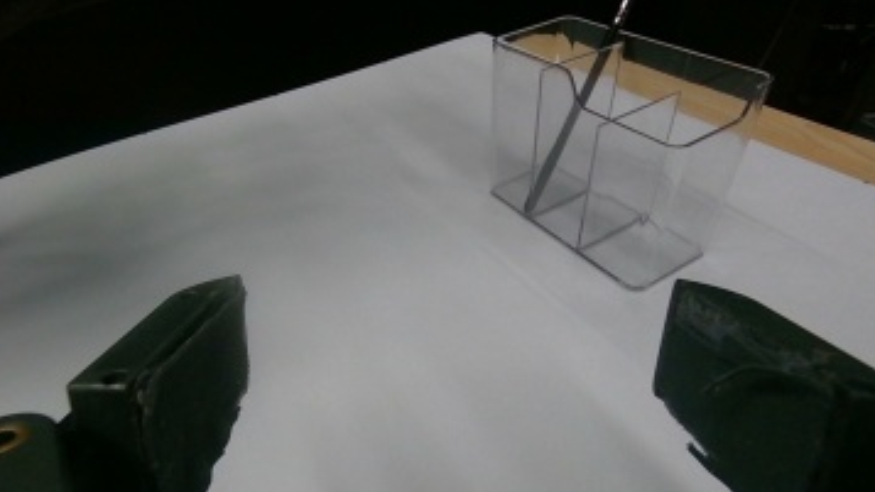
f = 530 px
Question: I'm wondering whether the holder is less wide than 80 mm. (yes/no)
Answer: no

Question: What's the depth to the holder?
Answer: approximately 248 mm

